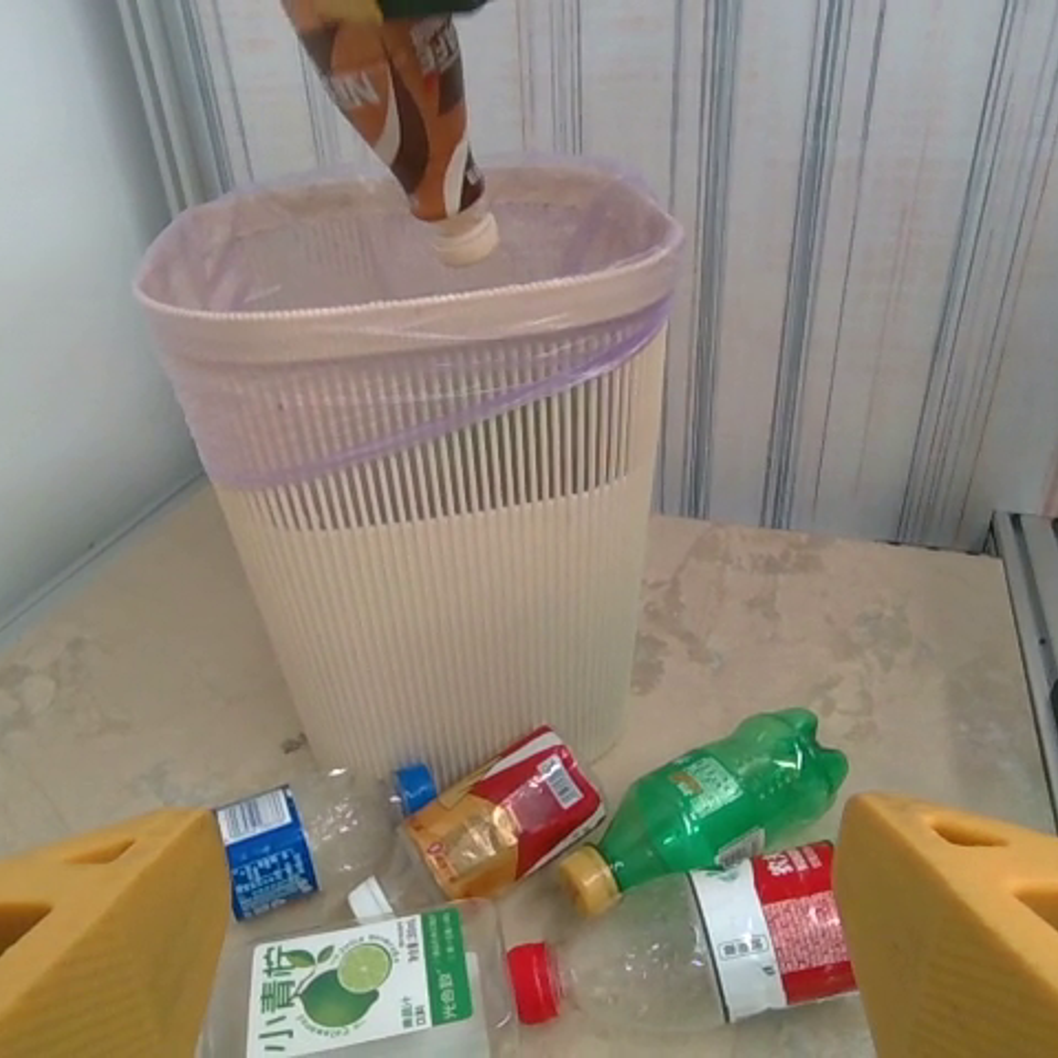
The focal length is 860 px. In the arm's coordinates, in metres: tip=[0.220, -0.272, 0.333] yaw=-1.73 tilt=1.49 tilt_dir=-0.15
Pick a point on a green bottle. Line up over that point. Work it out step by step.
Green bottle: pixel (717, 805)
Going straight down, the gripper lands: below the picture
Offset right in the picture ≈ 0.074 m
Offset up in the picture ≈ 0.224 m
Picture right, in the arm's axes = (cos(yaw), sin(yaw)) = (cos(-1.73), sin(-1.73)) = (-0.159, -0.987)
Picture up, in the arm's axes = (-sin(yaw), cos(yaw)) = (0.987, -0.159)
Move = offset right × picture right + offset up × picture up = 0.074 × (-0.159, -0.987) + 0.224 × (0.987, -0.159) = (0.209, -0.109) m
Goal = tip + move = (0.220, -0.272) + (0.209, -0.109) = (0.429, -0.381) m
Length of the move = √(0.209² + (-0.109)²) = 0.236 m
Lined up already (within 0.02 m)? 0.236 ≥ 0.02, so no
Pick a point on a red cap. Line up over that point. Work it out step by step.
Red cap: pixel (532, 959)
Going straight down, the gripper lands: below the picture
Offset right in the picture ≈ -0.017 m
Offset up in the picture ≈ 0.159 m
Picture right, in the arm's axes = (cos(yaw), sin(yaw)) = (cos(-1.73), sin(-1.73)) = (-0.159, -0.987)
Picture up, in the arm's axes = (-sin(yaw), cos(yaw)) = (0.987, -0.159)
Move = offset right × picture right + offset up × picture up = -0.017 × (-0.159, -0.987) + 0.159 × (0.987, -0.159) = (0.160, -0.009) m
Goal = tip + move = (0.220, -0.272) + (0.160, -0.009) = (0.380, -0.281) m
Length of the move = √(0.160² + (-0.009)²) = 0.160 m
Lined up already (within 0.02 m)? 0.160 ≥ 0.02, so no
